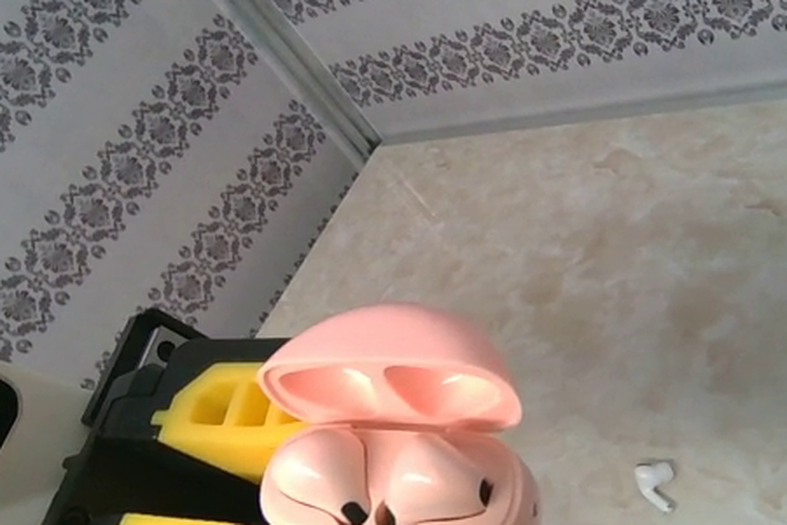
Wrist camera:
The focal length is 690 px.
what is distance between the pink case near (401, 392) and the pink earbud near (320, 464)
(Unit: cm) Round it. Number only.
2
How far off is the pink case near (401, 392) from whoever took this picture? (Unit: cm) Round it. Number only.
11
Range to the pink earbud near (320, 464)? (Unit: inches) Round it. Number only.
4
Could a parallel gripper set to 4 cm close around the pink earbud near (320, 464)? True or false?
True
